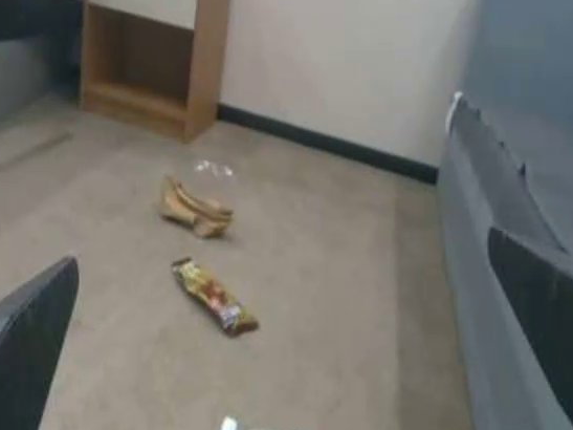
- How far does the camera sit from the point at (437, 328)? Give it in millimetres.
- 1081 millimetres
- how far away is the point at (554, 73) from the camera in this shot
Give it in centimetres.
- 153.5 centimetres
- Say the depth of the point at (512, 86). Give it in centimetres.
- 156.5 centimetres
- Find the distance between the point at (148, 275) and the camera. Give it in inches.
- 38.8 inches
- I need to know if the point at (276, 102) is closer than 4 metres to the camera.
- Yes
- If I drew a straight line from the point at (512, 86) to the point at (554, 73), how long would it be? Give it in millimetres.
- 111 millimetres
